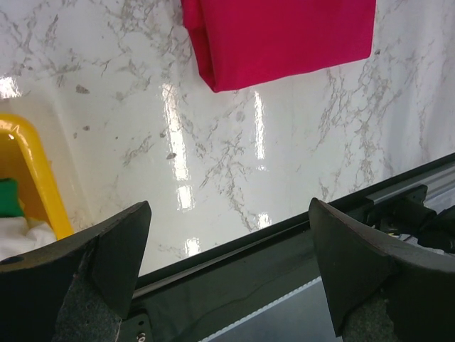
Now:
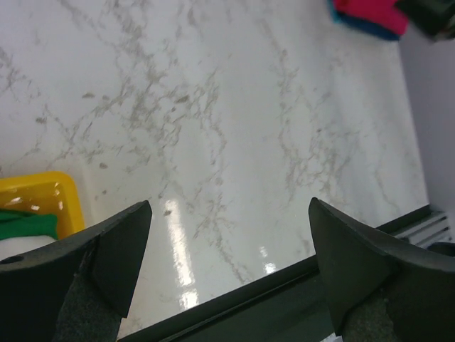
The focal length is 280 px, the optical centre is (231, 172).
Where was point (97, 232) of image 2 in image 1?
on the gripper
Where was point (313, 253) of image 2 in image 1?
[329, 200]
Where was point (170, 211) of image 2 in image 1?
[175, 154]
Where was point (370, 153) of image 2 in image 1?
[425, 87]
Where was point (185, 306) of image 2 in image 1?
[186, 255]
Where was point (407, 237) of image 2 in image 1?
[426, 185]
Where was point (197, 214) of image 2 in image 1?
[209, 158]
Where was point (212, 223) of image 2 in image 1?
[226, 168]
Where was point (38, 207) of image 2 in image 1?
out of view
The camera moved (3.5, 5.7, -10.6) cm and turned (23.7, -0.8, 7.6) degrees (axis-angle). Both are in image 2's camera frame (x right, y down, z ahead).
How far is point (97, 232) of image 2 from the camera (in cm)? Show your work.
Match in image 1: it moves with the camera, so can't triangulate
Depth by eye ≈ 9.9 cm
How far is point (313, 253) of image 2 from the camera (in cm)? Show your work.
Match in image 1: (329, 200)
Lens distortion: small
Without the rotation = (329, 200) rotated by (-23.7, 0.8, -7.6) degrees = (358, 313)
Parallax in y = 313 - 253 = 60 px
Pixels from centre = 313 - 172 = 141 px
Depth = (focal length * move down - pixels from centre * move ahead) / parallax = (280 * 5.7 - 141 * (-10.6)) / 60 = (1596 - (-1494.6)) / 60 = 3090.6 / 60 = 51.5 cm
